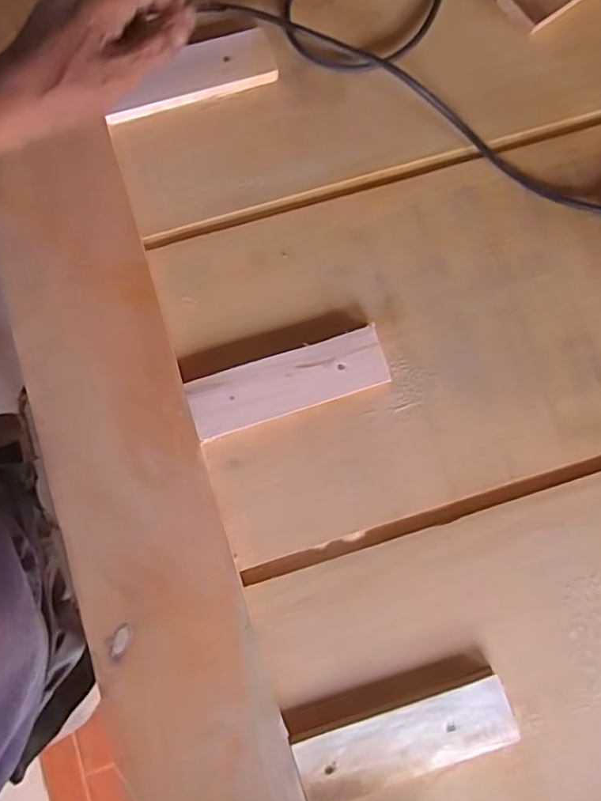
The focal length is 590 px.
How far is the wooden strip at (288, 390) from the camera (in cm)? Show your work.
Edge pixels: (191, 414), (384, 351)
True span: about 15.5 cm
Span in pixels = sqrt((384 - 191)^2 + (414 - 351)^2) = 203 px
Depth = focal length * true span / span in pixels = 590 * 15.5 / 203 = 45.0 cm
